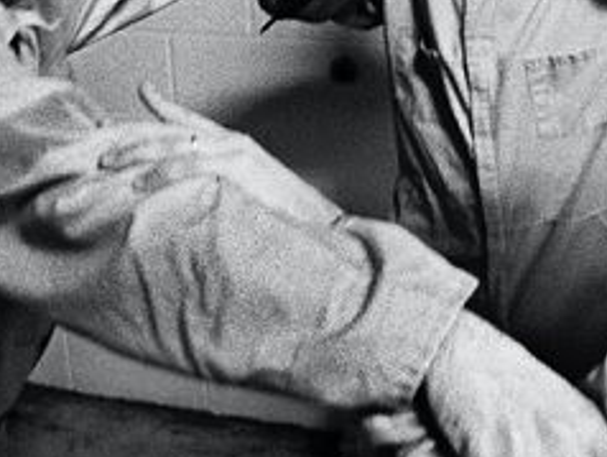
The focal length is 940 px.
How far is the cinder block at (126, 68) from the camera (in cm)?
282.6
